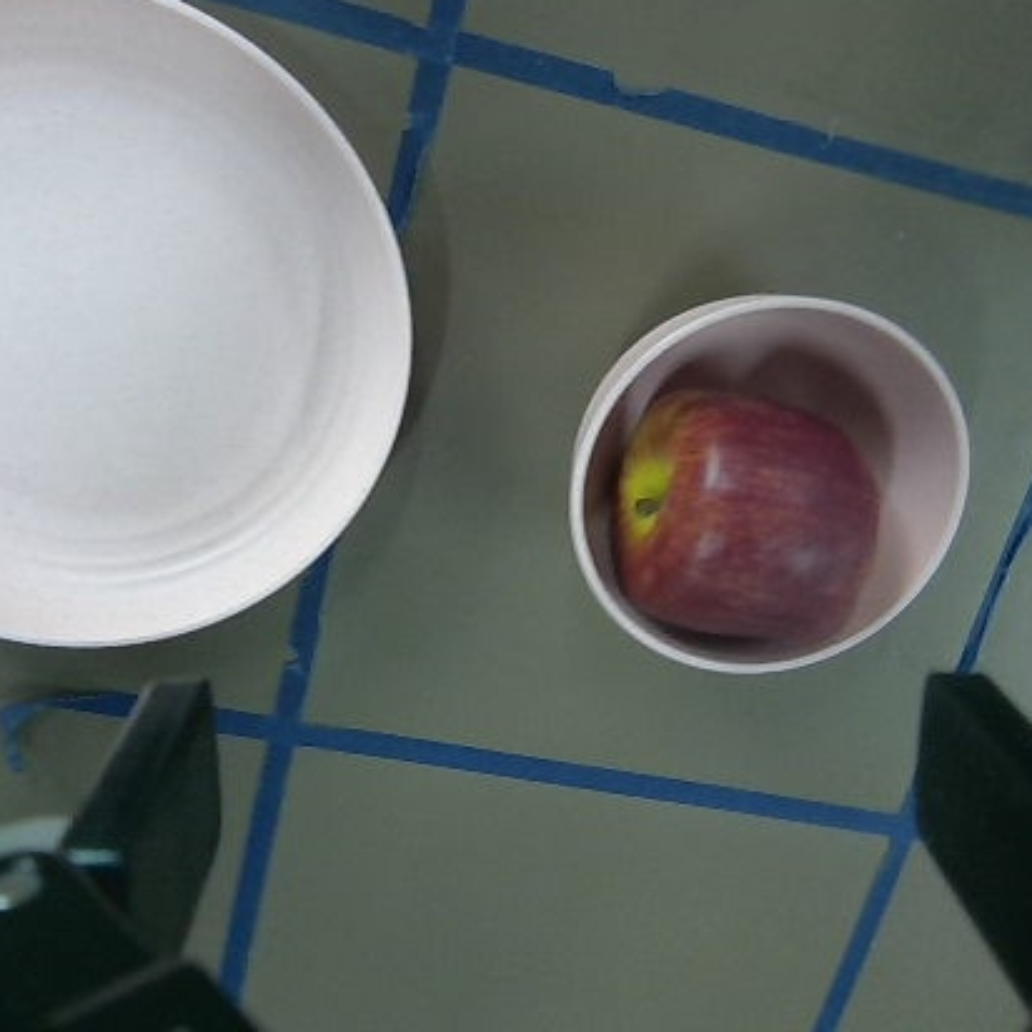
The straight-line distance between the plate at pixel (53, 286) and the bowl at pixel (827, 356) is 23.9 cm.
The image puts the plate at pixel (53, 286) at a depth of 35.6 cm.
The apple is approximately 7.5 cm in width.
